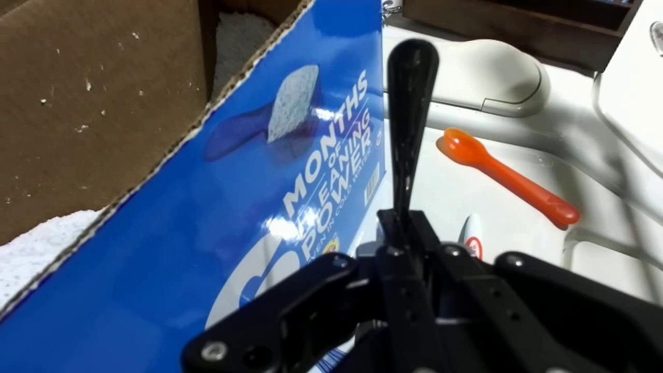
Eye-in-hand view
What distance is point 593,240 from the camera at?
374 millimeters.
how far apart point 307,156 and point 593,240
319 millimeters.
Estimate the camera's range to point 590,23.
489 millimeters.
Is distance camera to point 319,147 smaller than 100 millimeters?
No.
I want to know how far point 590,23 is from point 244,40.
444 millimeters.
